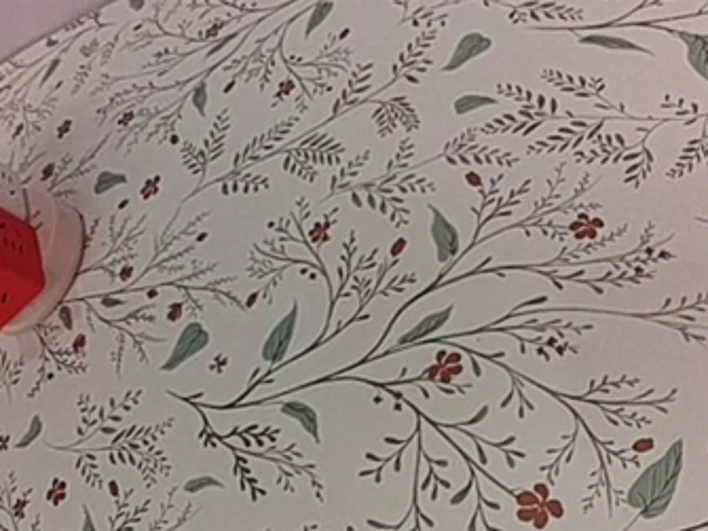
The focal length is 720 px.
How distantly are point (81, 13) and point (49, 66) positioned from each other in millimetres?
61

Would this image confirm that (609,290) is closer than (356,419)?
Yes

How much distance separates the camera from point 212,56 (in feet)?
1.61

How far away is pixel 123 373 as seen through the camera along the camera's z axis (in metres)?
0.40

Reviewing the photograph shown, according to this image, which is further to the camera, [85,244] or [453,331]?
[85,244]

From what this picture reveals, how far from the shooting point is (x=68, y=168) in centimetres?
51.4

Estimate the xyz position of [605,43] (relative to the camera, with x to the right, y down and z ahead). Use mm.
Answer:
(131, -120, 355)

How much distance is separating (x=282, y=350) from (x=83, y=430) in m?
0.14

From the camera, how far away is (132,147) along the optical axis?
487 millimetres

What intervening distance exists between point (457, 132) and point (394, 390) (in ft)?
0.46

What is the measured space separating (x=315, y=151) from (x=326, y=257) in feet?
0.23

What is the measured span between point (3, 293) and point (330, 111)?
223 millimetres

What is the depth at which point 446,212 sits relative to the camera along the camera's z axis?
352 millimetres

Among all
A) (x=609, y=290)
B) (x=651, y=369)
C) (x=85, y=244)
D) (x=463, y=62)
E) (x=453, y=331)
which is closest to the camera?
(x=651, y=369)

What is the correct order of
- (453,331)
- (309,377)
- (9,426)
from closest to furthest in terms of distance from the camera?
(453,331), (309,377), (9,426)

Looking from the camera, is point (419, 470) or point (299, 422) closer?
point (419, 470)

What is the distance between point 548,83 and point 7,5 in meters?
0.51

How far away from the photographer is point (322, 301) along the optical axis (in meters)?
0.36

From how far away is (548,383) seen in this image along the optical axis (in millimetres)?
294

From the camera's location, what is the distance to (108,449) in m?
0.38

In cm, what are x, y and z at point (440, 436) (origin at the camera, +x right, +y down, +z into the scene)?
(3.8, 7.4, 30.4)

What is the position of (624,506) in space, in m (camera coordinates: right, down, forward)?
(0.107, 0.093, 0.259)

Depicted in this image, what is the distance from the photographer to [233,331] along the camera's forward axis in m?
0.38
